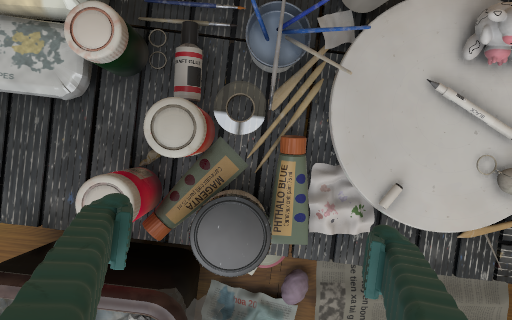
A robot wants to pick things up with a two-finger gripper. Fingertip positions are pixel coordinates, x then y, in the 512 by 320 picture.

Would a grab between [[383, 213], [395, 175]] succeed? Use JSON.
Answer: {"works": true}

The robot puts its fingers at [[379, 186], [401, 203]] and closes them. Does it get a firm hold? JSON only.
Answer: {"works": true}

